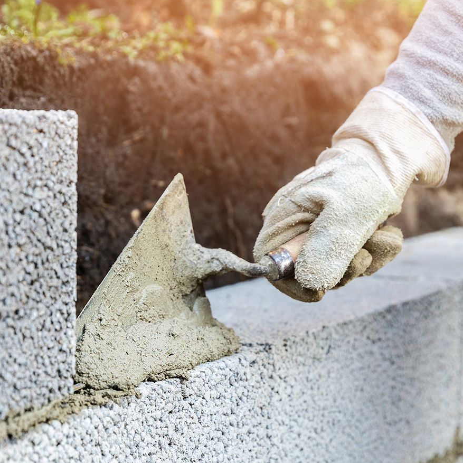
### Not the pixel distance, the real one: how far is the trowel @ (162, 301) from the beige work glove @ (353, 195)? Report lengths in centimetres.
Around 17.7 cm.

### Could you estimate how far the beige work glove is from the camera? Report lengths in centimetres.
Around 98.1 cm.

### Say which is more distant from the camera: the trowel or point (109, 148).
Point (109, 148).

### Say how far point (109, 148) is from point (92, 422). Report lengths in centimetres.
Around 43.7 cm.

